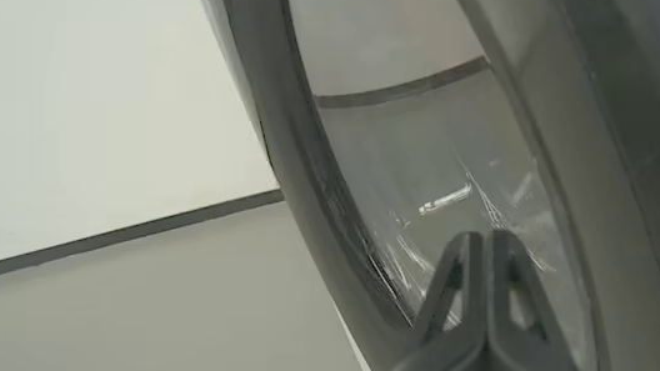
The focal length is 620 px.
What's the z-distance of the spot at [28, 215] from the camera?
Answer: around 1.546 metres
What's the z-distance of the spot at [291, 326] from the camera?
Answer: around 1.031 metres
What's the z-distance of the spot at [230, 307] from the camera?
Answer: around 1.146 metres
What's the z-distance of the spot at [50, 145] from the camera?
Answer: around 1.470 metres
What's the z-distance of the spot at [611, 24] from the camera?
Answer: around 0.084 metres
